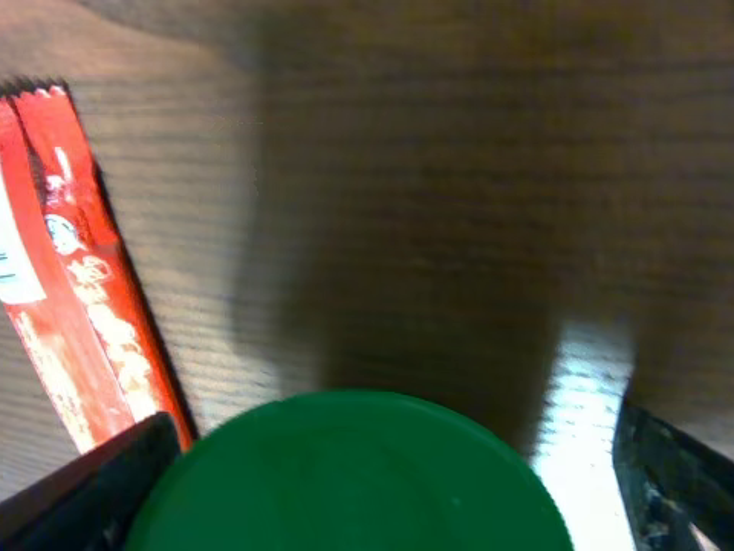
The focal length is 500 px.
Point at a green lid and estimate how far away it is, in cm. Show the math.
Position in the image: (338, 472)
Edge pixels: (167, 471), (531, 471)
Apparent span = 531 - 167 = 364 px
Actual span ~ 5.8 cm
Distance = focal length * actual span / apparent span = 500 * 5.8 / 364 = 8.0 cm
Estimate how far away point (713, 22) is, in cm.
7.0
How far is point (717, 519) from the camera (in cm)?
6.0
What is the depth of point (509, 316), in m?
0.09
